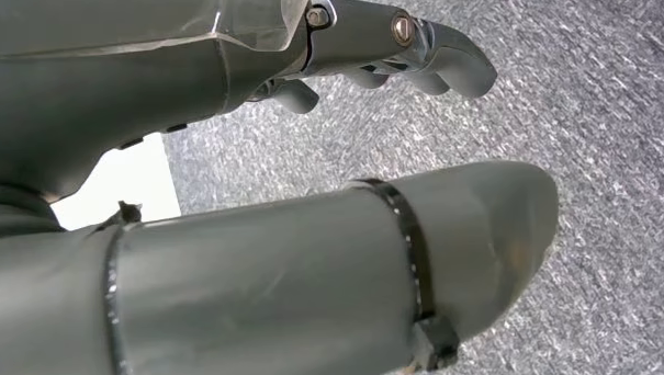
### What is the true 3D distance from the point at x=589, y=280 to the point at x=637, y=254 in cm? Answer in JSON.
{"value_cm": 6.3}

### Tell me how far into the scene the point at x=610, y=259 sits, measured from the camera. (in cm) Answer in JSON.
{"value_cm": 52.6}

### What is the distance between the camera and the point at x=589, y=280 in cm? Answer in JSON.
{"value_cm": 54.3}

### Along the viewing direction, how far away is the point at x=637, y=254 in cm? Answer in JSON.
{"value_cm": 50.5}

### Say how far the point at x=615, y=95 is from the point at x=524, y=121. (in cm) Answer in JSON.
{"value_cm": 11.7}

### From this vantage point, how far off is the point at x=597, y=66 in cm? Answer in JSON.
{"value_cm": 55.5}

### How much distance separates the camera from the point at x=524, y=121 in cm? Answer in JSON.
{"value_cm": 62.4}

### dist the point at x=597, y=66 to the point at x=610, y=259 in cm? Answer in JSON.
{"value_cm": 23.5}

